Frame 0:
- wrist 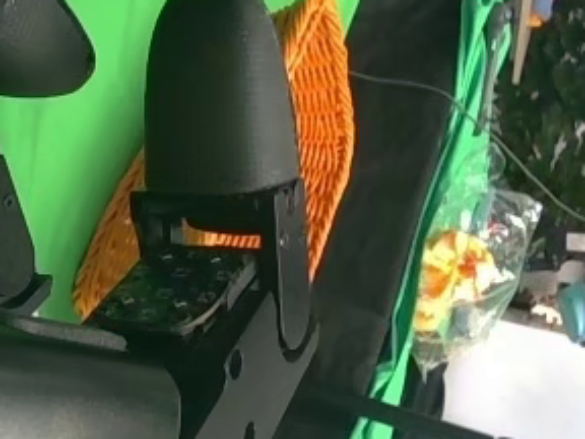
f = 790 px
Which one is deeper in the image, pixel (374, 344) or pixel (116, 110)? Pixel (374, 344).
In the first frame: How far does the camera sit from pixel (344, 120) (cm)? 61.7 cm.
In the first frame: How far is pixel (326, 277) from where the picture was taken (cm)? 101.6 cm.
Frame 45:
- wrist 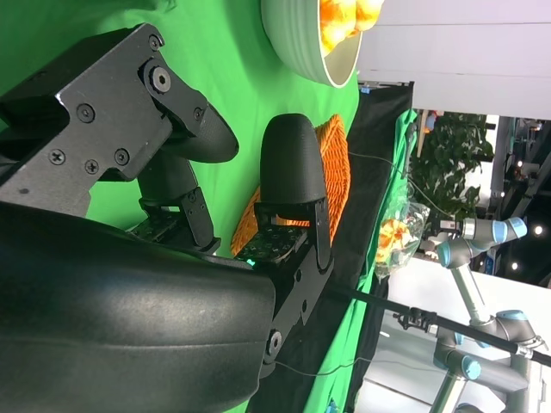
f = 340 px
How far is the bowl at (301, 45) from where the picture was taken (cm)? 36.8 cm.
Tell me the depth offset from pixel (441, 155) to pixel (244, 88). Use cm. -381.7 cm.
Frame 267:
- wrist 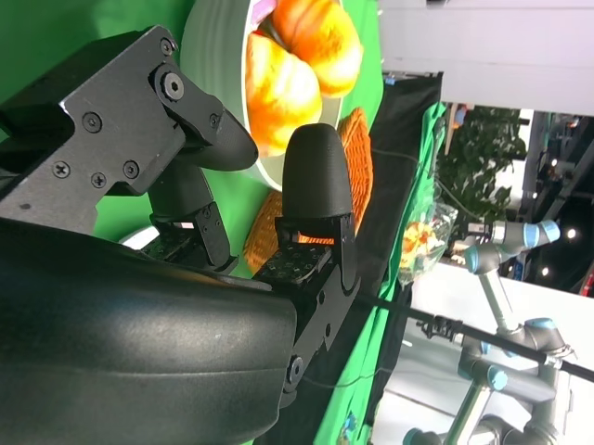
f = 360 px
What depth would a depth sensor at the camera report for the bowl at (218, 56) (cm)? 23.0 cm.
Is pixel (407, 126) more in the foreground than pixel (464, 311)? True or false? True.
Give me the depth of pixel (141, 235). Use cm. 27.2 cm.
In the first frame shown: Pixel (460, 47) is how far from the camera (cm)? 117.4 cm.
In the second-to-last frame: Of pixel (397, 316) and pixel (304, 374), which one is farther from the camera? Pixel (397, 316).
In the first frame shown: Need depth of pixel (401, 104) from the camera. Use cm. 114.3 cm.
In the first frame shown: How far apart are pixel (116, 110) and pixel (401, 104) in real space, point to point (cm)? 74.8 cm.
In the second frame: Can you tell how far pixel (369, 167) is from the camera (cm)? 111.4 cm.
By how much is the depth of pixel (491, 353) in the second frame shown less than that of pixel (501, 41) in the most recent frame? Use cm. 57.4 cm.
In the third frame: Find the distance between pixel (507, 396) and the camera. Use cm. 154.0 cm.
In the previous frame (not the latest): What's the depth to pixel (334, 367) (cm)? 87.9 cm.
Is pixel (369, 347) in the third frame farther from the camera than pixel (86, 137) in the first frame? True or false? True.
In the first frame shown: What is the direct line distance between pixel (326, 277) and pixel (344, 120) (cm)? 42.6 cm.
